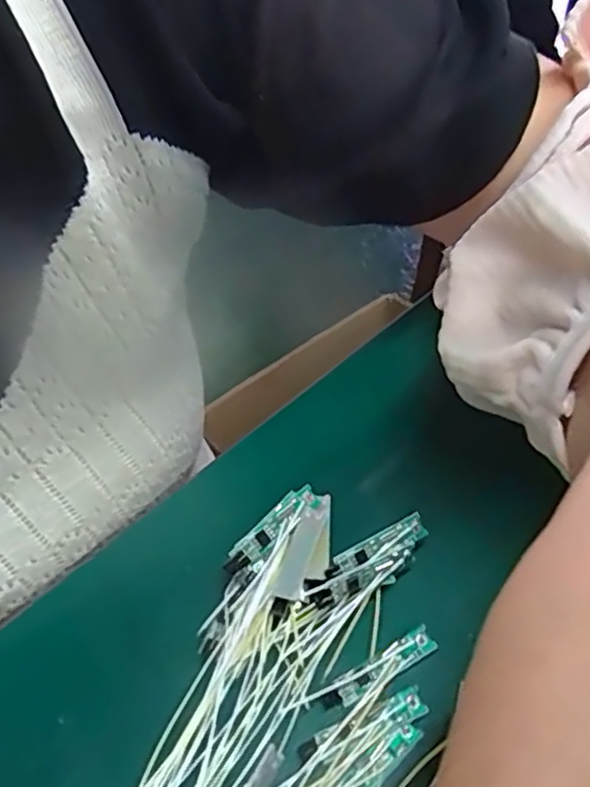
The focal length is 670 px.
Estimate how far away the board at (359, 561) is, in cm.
21.4
